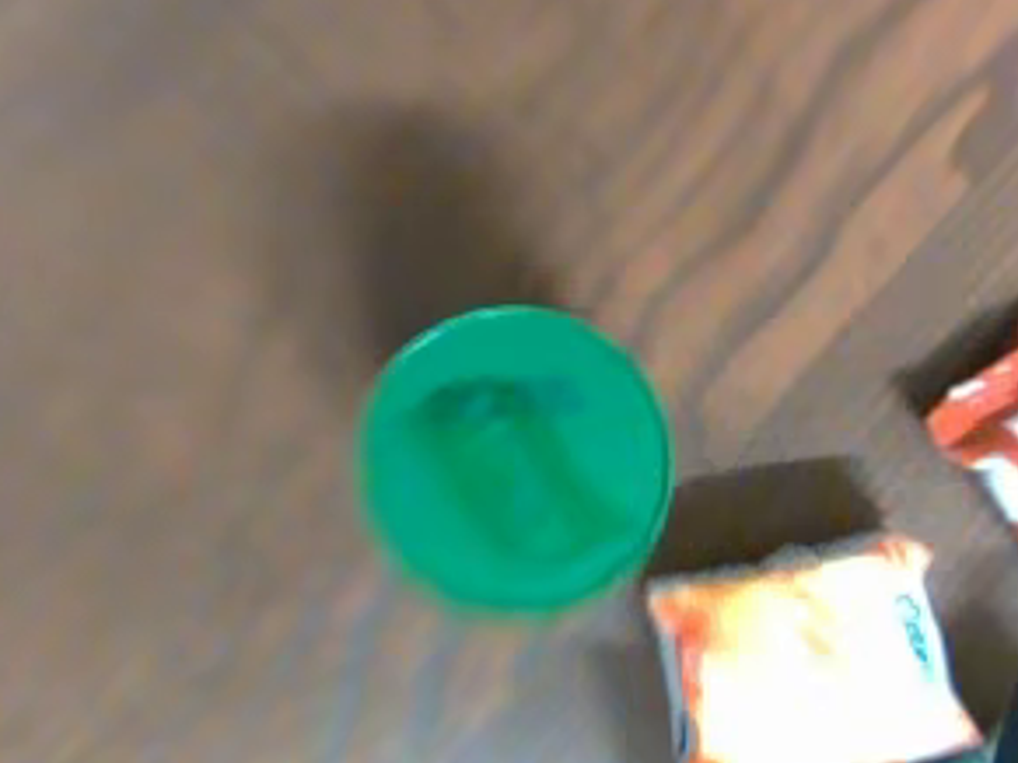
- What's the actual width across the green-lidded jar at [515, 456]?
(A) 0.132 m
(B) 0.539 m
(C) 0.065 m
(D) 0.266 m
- (C)
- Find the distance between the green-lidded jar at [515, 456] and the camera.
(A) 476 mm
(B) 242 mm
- (B)
